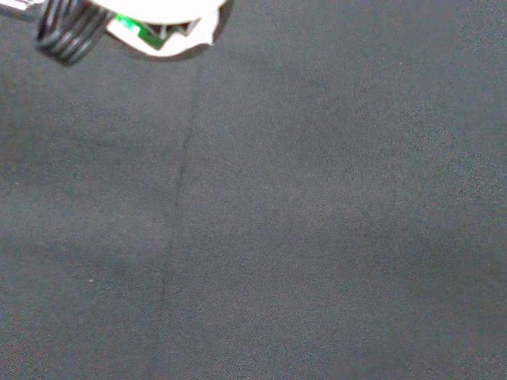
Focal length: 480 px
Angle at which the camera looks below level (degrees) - 57°
